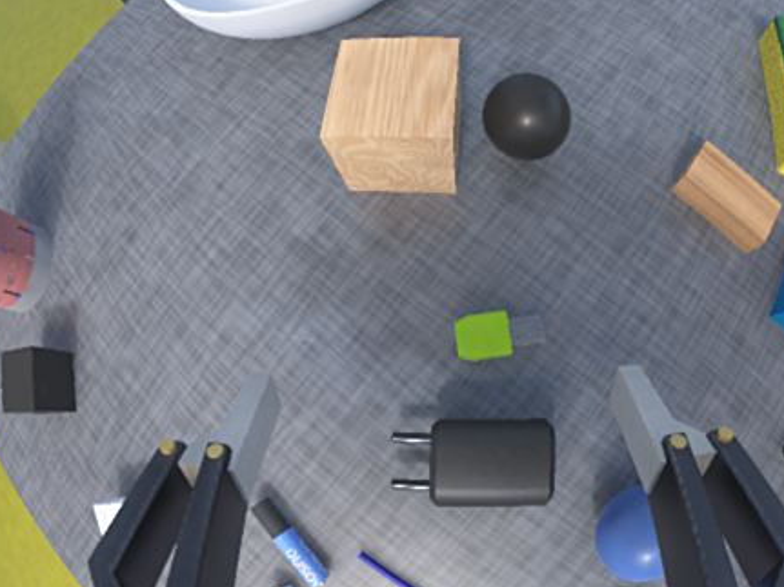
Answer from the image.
### Sighting down the gripper, is the ball @ column 526, row 117 within 4 centimetres of that line?
(1) Yes
(2) No
2

### Do you know how far the fingertips are from the block @ column 728, row 197?
(1) 4.0 centimetres
(2) 15.7 centimetres
(3) 7.9 centimetres
(4) 31.3 centimetres
2

### Tell me how the hand must move, in its own frame, to be at the cube @ column 395, row 115.
(1) 1.7 centimetres left, 7.0 centimetres down, 7.0 centimetres forward
(2) 1.7 centimetres left, 7.0 centimetres up, 7.0 centimetres forward
2

### Give the horizontal offset in the image from the fingertips to the battery @ column 290, row 542.
(1) 6.5 centimetres right
(2) 6.5 centimetres left
2

### Test item: indicate whether the plug @ column 497, row 333 is located left or right of the gripper.
(1) right
(2) left
1

### Say how the jaws should travel, in their own frame, to arrive at the charger @ column 486, row 462.
(1) 1.5 centimetres right, 3.9 centimetres down, 0.4 centimetres forward
(2) 1.5 centimetres right, 3.9 centimetres up, 0.4 centimetres forward
1

